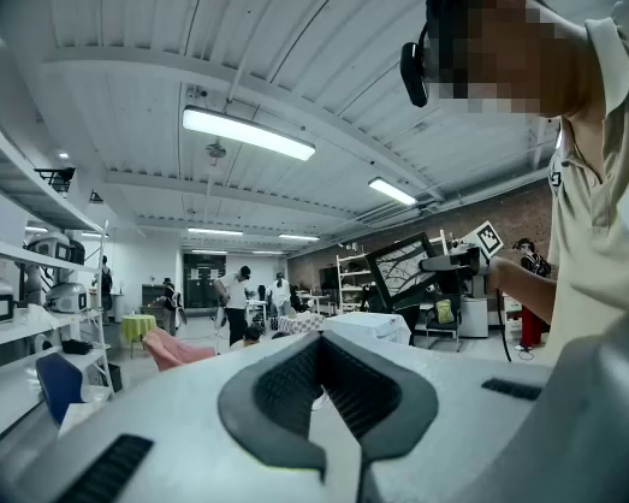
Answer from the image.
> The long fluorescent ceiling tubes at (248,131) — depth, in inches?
50.6
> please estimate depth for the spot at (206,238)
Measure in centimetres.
437.3
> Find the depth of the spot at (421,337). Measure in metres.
2.889
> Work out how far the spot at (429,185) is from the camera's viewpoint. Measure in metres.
2.808
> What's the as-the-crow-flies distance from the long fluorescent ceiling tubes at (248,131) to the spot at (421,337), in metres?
3.925
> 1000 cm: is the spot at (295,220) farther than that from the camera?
nope
